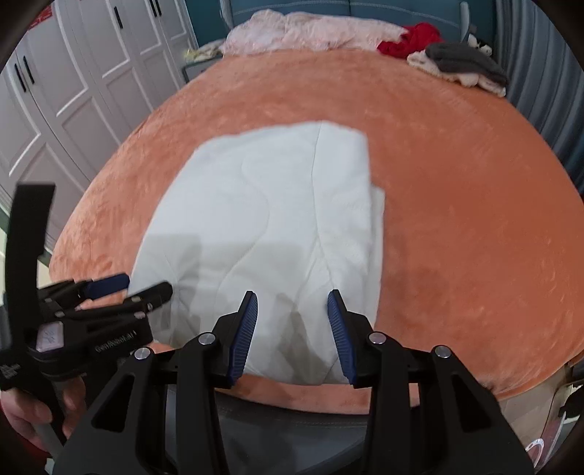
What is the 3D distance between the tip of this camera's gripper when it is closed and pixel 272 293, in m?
0.028

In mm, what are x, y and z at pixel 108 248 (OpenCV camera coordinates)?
(-376, 22, 349)

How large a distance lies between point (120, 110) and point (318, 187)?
1.574 metres

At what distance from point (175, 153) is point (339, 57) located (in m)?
0.843

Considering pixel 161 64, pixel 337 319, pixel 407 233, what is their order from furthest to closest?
pixel 161 64 > pixel 407 233 > pixel 337 319

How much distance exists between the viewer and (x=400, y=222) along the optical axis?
0.296m

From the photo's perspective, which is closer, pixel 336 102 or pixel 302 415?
pixel 302 415

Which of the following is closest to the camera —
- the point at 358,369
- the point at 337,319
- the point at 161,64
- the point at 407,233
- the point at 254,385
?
the point at 358,369

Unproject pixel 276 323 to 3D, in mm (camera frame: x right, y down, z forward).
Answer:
(-10, 57, 142)

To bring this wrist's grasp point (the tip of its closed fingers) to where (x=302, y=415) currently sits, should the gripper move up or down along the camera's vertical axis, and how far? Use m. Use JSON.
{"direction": "down", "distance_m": 0.158}

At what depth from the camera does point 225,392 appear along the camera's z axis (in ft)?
0.698

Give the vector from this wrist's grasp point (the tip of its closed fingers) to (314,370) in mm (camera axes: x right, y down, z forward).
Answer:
(13, 45, -8)

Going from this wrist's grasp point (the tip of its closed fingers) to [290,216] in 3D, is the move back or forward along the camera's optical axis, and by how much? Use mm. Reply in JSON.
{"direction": "forward", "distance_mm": 55}

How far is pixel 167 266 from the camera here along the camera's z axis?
187mm

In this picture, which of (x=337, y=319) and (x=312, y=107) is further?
(x=312, y=107)

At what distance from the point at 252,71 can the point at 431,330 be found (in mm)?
1046

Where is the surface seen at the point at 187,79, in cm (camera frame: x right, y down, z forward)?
(-88.8, -135.1, 141.8)

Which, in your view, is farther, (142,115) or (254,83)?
(142,115)

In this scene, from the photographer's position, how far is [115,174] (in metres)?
0.489

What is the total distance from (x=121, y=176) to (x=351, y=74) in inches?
31.74

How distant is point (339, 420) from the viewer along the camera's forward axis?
182mm

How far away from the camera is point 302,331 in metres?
0.134

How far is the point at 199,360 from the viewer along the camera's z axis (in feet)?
0.207

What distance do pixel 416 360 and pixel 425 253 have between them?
0.241 metres

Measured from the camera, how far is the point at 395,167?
1.169 ft

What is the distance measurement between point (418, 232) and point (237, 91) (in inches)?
27.64

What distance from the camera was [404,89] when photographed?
1.777ft
